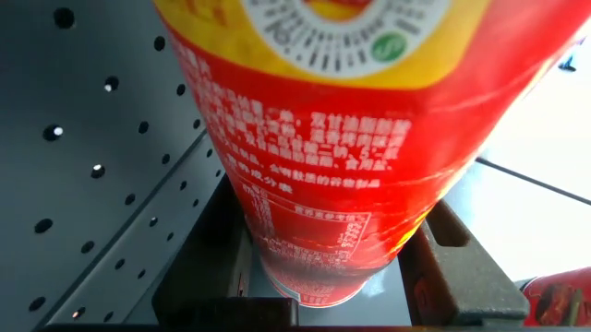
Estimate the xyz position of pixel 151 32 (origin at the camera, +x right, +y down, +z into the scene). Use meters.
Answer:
(-0.054, -0.051, 0.111)

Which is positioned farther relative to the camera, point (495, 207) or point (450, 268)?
point (495, 207)

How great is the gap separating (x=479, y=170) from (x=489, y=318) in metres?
0.165

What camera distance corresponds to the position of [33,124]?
0.085 metres

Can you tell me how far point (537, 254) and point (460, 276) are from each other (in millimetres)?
144

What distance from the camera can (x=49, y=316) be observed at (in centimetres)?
11.4

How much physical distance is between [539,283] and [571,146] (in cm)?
11.1

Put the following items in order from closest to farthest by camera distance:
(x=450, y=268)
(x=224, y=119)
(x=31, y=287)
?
1. (x=224, y=119)
2. (x=450, y=268)
3. (x=31, y=287)

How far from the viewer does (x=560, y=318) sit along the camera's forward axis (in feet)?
0.477

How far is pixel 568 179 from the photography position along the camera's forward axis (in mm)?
198

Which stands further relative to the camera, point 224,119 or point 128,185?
point 128,185

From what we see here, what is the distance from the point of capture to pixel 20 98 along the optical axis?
0.079 m

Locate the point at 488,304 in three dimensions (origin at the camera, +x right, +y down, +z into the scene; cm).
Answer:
(4.1, 2.9, 6.5)

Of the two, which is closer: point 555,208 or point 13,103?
point 13,103

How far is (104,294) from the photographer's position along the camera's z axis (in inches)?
5.42

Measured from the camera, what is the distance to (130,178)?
0.418ft

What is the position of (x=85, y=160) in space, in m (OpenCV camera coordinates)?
(-0.074, -0.004, 0.104)

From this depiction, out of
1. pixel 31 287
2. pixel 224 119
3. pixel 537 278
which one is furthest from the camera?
pixel 537 278

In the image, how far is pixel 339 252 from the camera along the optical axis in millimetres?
73

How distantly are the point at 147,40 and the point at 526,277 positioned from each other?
0.219m

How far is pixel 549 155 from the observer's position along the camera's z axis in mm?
208

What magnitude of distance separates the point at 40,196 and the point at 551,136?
292mm

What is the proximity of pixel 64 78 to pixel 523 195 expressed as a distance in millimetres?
240
